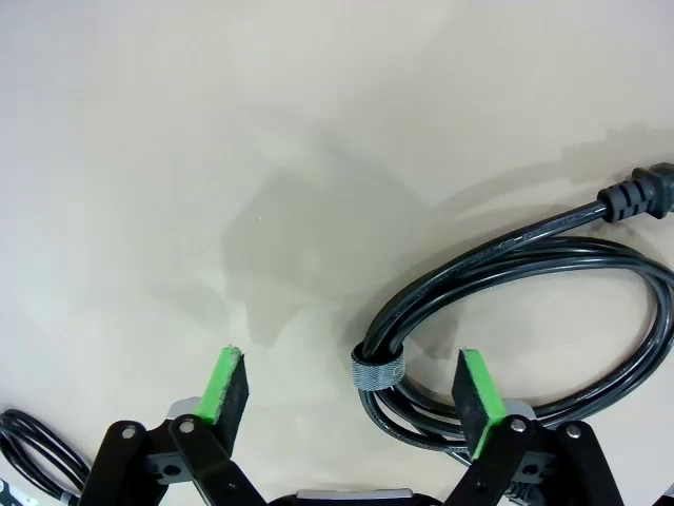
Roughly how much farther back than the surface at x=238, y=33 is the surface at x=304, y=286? around 0.04 metres
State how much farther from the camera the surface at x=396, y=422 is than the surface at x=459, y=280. around 0.04 metres
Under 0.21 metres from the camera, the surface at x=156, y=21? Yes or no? yes
